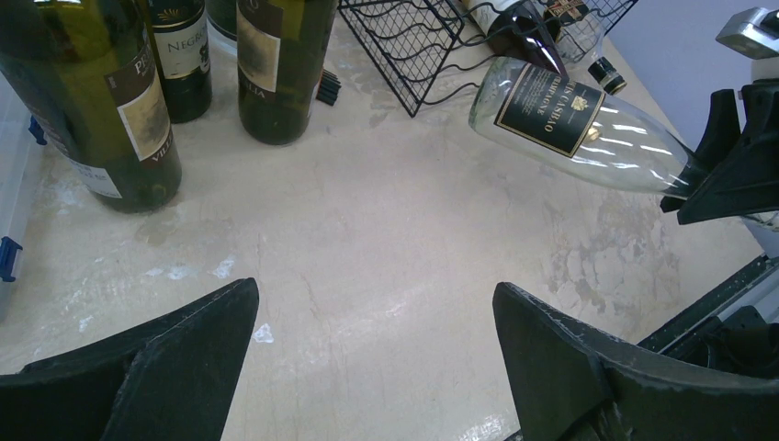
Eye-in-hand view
> A vertical line sweeps across the photo from right to left. Which does it reach last, the gold-and-dark label at (550, 106) or the white label at (93, 175)?
A. the gold-and-dark label B. the white label
B. the white label
> If this photo were mirrored horizontally, which would appear on the right, the white label at (93, 175) or the gold-and-dark label at (550, 106)?
A. the white label B. the gold-and-dark label
A. the white label
> If the two objects were slid sideways until they lined up along the camera's line of sight, which would block the other from view, the gold-and-dark label at (550, 106) or the bottle at (76, 62)?
A. the bottle B. the gold-and-dark label
A. the bottle
> Suppose the image is cut in two down the middle and only the right piece is saved. Is the bottle at (76, 62) in the saved piece?
A. yes B. no
B. no
